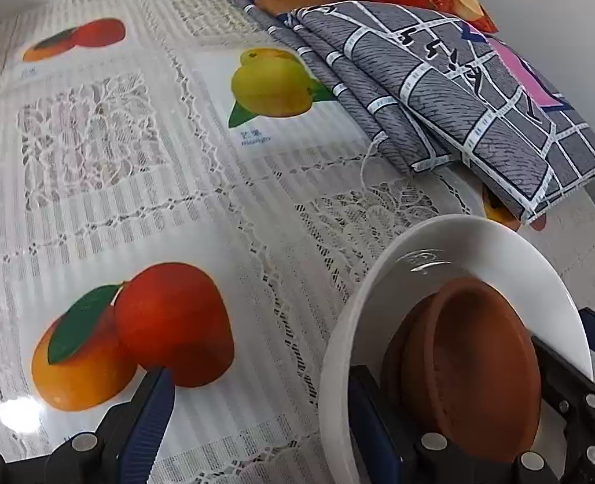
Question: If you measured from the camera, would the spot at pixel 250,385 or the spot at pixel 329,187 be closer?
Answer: spot at pixel 250,385

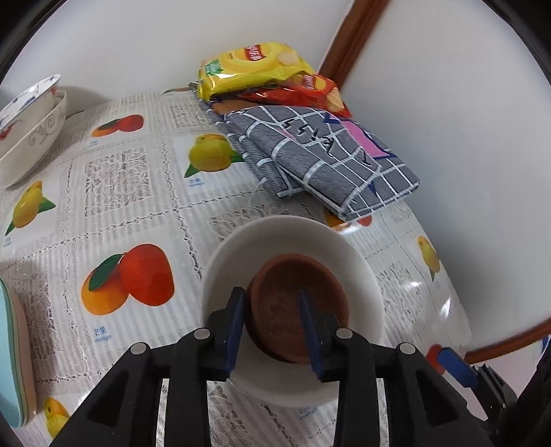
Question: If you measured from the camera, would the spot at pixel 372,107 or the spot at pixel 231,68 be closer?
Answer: spot at pixel 231,68

